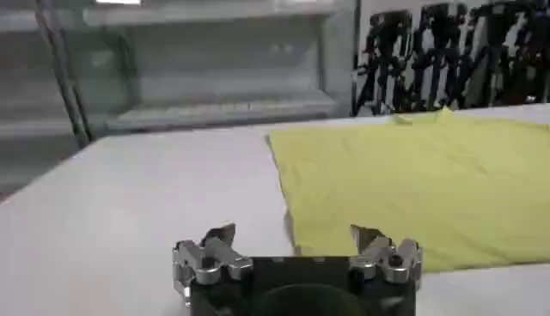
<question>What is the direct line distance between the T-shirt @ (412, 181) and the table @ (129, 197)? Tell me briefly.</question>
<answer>About 0.388 m.</answer>
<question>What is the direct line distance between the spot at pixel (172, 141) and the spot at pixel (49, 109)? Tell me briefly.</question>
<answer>About 1.125 m.</answer>
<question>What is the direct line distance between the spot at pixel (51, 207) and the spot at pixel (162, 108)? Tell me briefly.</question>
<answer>About 0.880 m.</answer>
